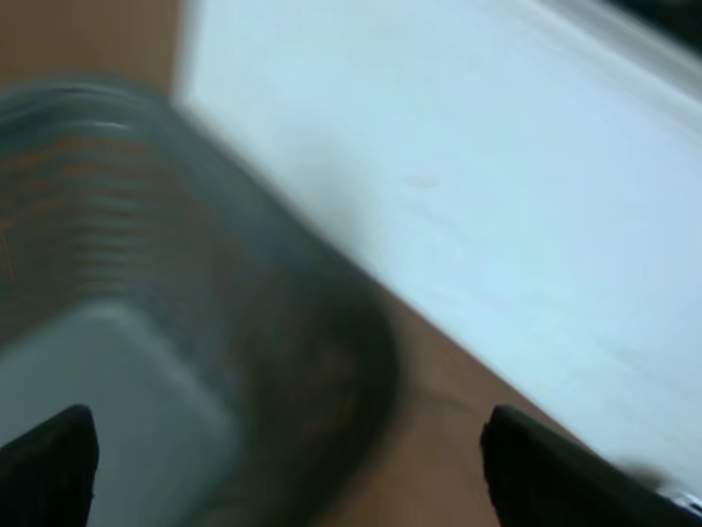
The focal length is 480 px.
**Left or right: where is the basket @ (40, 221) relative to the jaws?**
Left

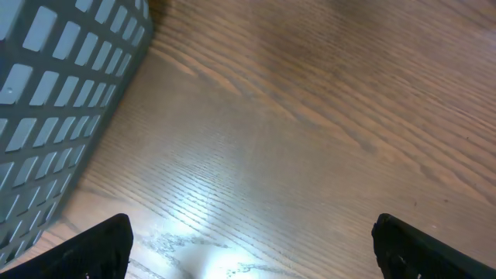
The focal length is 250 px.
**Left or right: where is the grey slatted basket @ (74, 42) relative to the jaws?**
Left

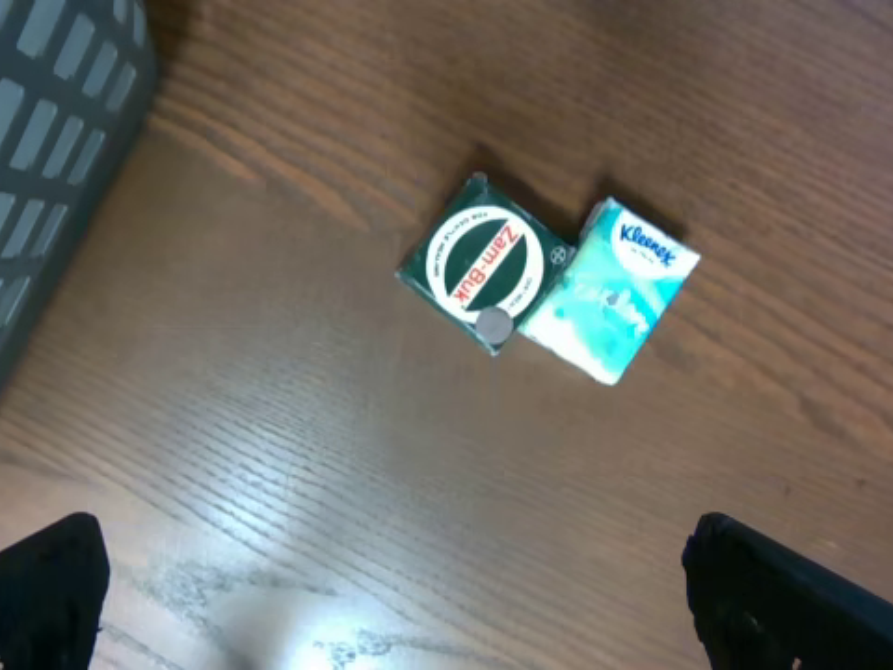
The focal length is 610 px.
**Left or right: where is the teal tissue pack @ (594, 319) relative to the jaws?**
Right

